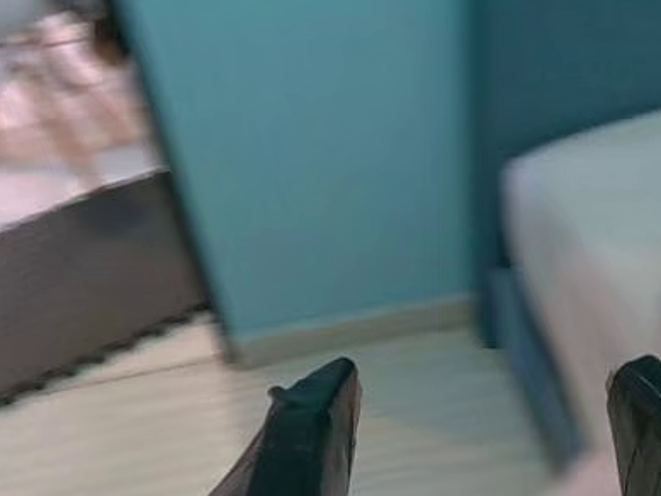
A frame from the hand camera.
Of pixel <643, 58> and pixel <641, 328>, which is a longer way from the camera? Answer: Of the two, pixel <643, 58> and pixel <641, 328>, the farther is pixel <643, 58>.
How far apart are pixel <303, 476> and pixel <514, 39> in real space, point to point in mm? Answer: As the crow flies, pixel <303, 476> to pixel <514, 39> is 862 mm.
Is pixel <532, 284> less than 400 mm from the camera? Answer: no
Pixel <532, 284> is how far from pixel <146, 87> in mm? Answer: A string stretched from pixel <146, 87> to pixel <532, 284> would measure 546 mm.
camera to pixel <527, 372> distance pls
(in mm) Answer: Looking through the camera, pixel <527, 372> is about 919 mm away.
In terms of depth, which comes first from the camera: pixel <303, 476> or pixel <146, 87>? Answer: In this photo, of pixel <303, 476> and pixel <146, 87>, the one closer to the camera is pixel <303, 476>.
Say the depth of pixel <514, 39>. (in mm) Answer: From the lens, pixel <514, 39> is about 854 mm away.
